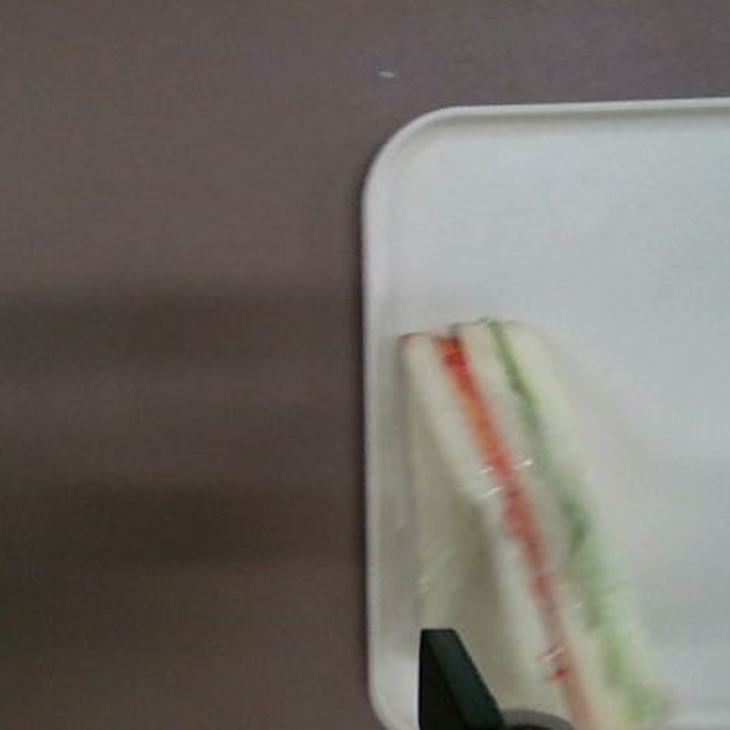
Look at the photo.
Q1. Fingertips to the tray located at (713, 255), what's the distance? [m] Just the number.
A1. 0.226

